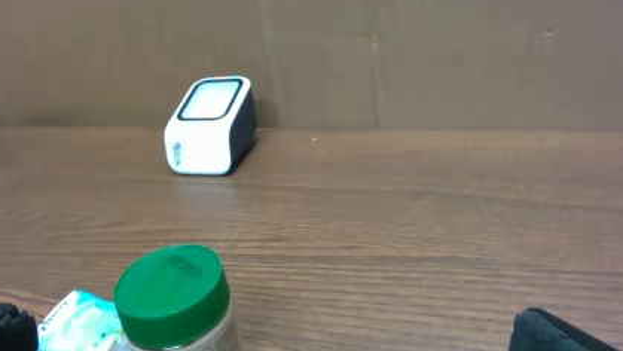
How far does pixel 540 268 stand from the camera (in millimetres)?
377

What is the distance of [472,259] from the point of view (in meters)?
0.40

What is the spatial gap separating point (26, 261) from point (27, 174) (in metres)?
0.24

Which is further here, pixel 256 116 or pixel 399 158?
pixel 256 116

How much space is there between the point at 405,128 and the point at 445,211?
20.5 cm

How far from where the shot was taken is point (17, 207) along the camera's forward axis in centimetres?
57.7

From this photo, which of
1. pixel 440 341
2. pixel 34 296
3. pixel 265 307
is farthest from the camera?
pixel 34 296

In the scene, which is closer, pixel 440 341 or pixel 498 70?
pixel 440 341

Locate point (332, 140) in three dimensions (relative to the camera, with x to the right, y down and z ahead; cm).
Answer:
(2.6, -4.6, 63.3)

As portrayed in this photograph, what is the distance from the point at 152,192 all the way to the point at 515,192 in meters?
0.40

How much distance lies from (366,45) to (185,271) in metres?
0.41

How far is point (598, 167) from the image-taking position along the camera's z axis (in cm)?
49.5

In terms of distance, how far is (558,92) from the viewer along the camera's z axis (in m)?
0.56

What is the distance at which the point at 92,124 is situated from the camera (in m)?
0.84

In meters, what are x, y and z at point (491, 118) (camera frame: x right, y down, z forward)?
(0.217, -0.070, 0.596)

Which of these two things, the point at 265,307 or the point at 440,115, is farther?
the point at 440,115

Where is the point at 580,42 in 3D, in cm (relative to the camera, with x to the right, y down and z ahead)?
(28.7, -14.3, 52.5)

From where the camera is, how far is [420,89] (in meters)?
0.61

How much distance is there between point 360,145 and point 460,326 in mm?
313

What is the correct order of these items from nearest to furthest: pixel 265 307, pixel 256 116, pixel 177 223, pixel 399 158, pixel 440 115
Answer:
pixel 265 307
pixel 177 223
pixel 399 158
pixel 440 115
pixel 256 116

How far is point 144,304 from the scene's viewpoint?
10.46 inches

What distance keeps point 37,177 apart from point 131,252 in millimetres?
293

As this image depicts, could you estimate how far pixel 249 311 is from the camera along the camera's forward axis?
37.1 cm
